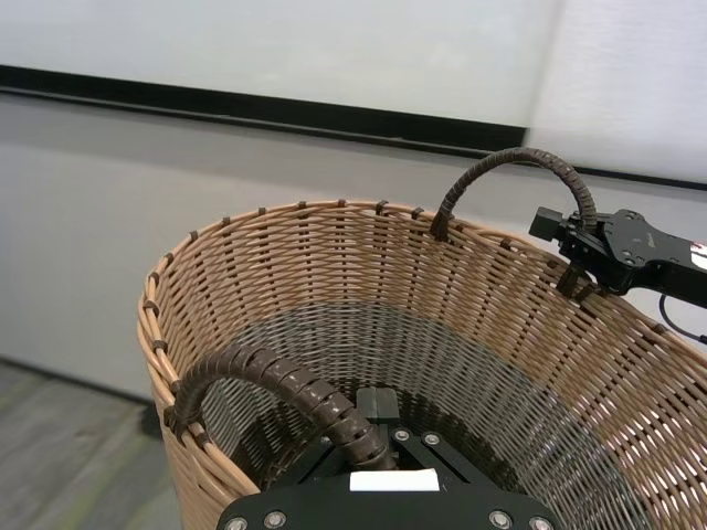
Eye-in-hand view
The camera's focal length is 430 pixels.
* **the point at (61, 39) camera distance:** 81 centimetres.
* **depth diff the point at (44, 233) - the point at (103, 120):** 23 centimetres.
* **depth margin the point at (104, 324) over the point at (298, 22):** 59 centimetres.
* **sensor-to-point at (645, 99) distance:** 67 centimetres.
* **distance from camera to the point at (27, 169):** 101 centimetres.
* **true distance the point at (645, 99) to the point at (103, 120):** 99 centimetres.
